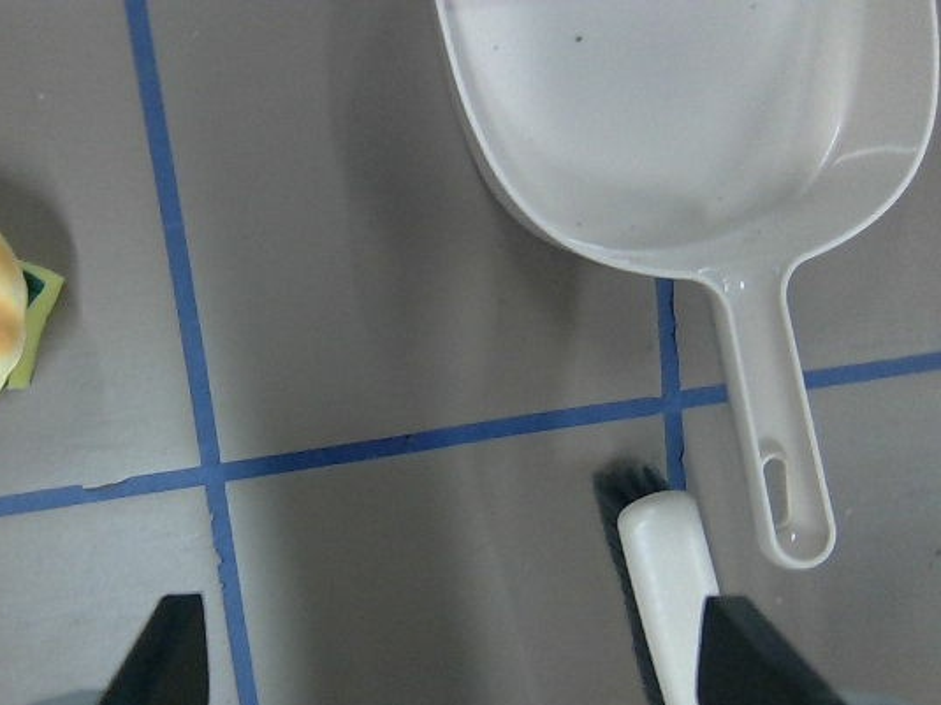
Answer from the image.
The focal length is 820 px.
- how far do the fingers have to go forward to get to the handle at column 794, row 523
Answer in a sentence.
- The gripper's remaining advance to be level with the handle at column 794, row 523 is 193 mm.
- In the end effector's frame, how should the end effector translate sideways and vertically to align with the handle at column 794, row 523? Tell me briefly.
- You'd move 157 mm right and 46 mm down.
